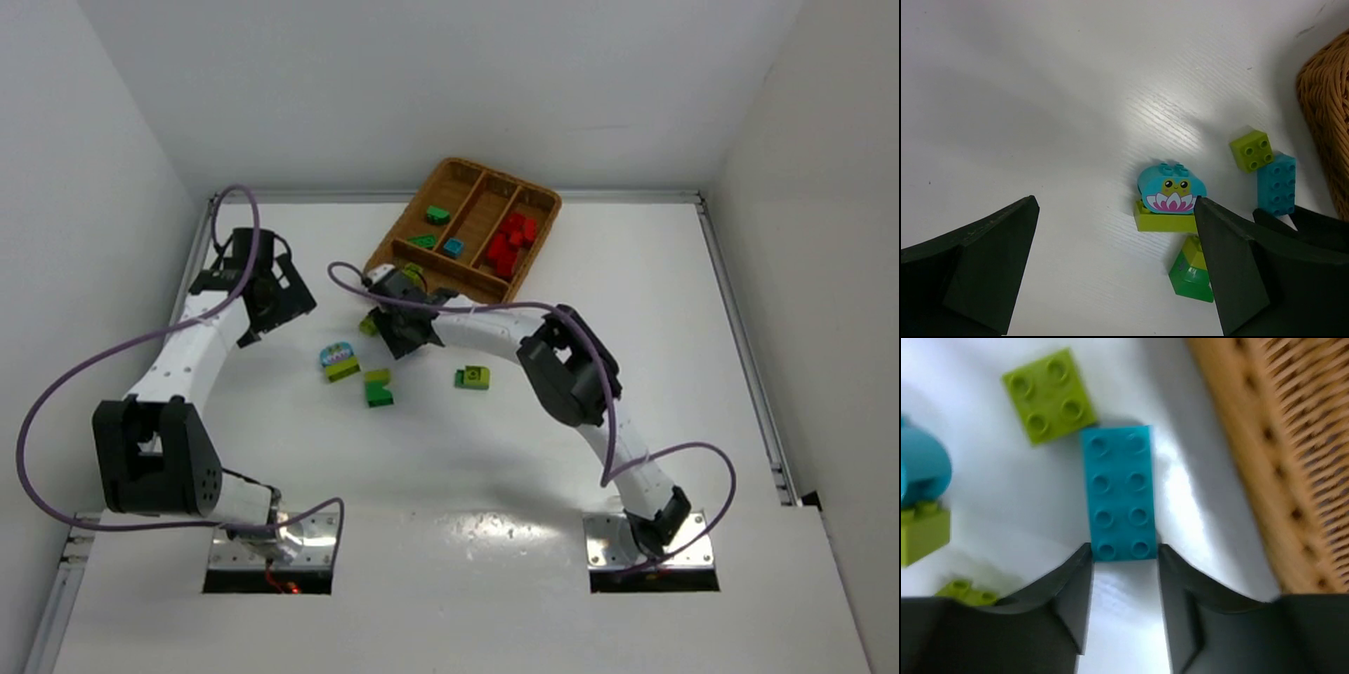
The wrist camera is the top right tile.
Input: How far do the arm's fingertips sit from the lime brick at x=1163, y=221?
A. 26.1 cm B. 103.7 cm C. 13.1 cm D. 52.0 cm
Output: C
